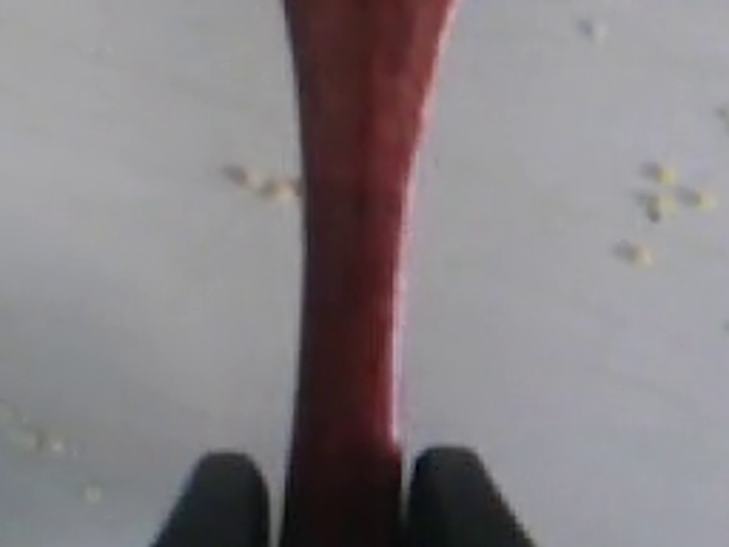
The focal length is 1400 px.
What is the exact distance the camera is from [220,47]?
12.7cm

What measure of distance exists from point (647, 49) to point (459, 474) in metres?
0.05

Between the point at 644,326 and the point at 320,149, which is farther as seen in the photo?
the point at 644,326

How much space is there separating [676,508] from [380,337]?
56 mm

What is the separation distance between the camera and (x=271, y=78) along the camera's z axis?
0.420 ft

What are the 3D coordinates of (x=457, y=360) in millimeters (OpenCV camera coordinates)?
(9, 8, 138)

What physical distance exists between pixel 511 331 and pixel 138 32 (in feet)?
0.15

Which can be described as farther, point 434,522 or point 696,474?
point 696,474

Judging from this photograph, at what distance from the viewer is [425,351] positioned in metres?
0.14

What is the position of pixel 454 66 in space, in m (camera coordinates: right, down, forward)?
(0.008, -0.019, 0.131)

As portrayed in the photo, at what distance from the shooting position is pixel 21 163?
0.13 metres

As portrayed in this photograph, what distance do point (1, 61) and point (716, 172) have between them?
0.225 feet

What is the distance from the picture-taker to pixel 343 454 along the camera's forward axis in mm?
103

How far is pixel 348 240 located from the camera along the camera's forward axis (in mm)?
101

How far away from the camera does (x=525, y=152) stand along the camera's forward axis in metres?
0.13

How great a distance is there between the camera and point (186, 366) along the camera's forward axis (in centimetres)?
13.3

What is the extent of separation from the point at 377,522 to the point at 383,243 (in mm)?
20

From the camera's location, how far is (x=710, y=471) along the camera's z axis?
0.14 m

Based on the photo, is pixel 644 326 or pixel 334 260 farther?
pixel 644 326

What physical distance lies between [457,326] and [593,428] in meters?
0.02

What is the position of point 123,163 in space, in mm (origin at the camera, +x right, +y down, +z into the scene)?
(-22, -10, 128)
